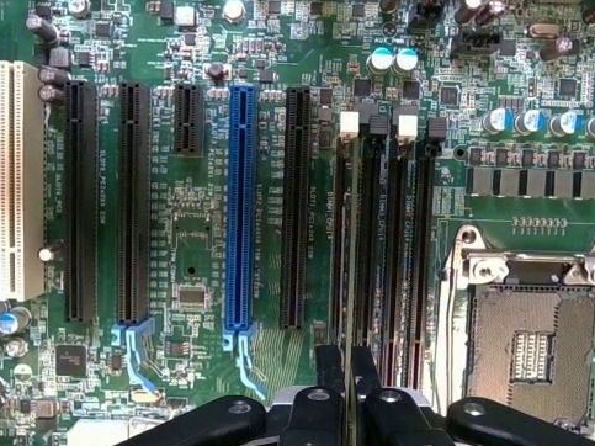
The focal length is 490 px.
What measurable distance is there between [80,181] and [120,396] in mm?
86

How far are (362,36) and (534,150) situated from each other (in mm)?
79

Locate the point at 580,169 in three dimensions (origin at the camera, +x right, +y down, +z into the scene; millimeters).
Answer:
(111, -21, 186)

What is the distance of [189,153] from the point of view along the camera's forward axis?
0.18 meters

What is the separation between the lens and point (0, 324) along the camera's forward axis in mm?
183

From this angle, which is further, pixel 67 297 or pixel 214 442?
pixel 67 297

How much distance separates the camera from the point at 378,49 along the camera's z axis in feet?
0.58

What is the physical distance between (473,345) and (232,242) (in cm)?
10.3

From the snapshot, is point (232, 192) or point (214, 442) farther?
point (232, 192)

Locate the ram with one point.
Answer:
[348,434]

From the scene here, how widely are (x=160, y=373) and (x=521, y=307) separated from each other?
0.14 metres

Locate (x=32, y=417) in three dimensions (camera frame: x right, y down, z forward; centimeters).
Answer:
(-10.6, 7.8, 19.4)

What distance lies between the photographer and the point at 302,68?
185mm

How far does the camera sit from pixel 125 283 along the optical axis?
0.598ft

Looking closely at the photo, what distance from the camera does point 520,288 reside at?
0.616 feet

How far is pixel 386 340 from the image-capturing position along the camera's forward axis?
0.19 m

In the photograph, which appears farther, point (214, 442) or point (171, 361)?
point (171, 361)

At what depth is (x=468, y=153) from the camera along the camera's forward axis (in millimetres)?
186
